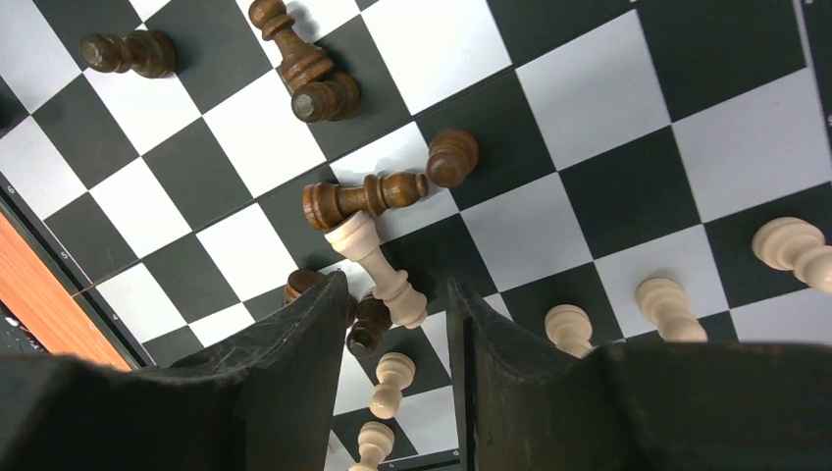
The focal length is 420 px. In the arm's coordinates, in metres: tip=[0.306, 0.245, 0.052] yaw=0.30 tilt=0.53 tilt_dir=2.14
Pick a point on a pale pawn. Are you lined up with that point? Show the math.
Pale pawn: at (662, 299)
Where the gripper would land: (399, 273)
Error right in the image ≈ 0.091 m
Error up in the image ≈ -0.002 m
Image right, in the arm's axes = (cos(yaw), sin(yaw)) = (cos(0.30), sin(0.30)) = (0.955, 0.296)
Image up, in the arm's axes = (-sin(yaw), cos(yaw)) = (-0.296, 0.955)
Move = error right × image right + error up × image up = 0.091 × (0.955, 0.296) + (-0.002) × (-0.296, 0.955) = (0.087, 0.025) m
Goal = tip + move = (0.306, 0.245) + (0.087, 0.025) = (0.393, 0.270) m
Distance to move = √(0.087² + 0.025²) = 0.091 m
Lined up (within 0.02 m)? 0.091 ≥ 0.02, so no
